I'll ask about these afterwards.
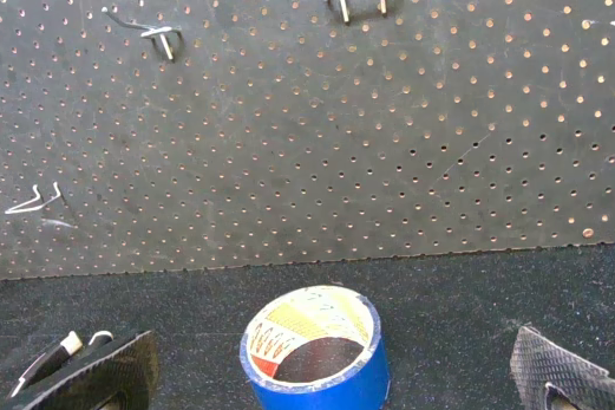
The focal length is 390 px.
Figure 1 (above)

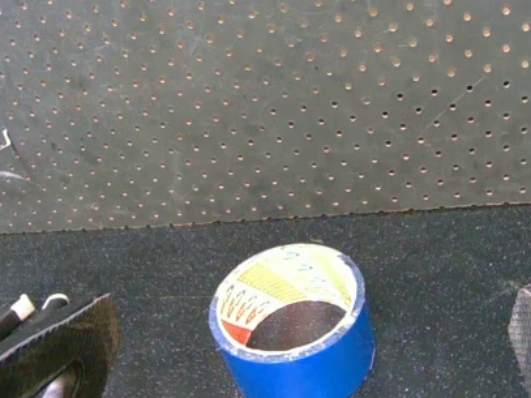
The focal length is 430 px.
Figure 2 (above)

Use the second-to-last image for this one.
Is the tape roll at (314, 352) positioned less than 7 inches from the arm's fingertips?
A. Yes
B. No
B.
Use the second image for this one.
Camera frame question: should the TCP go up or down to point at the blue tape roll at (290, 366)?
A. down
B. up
A.
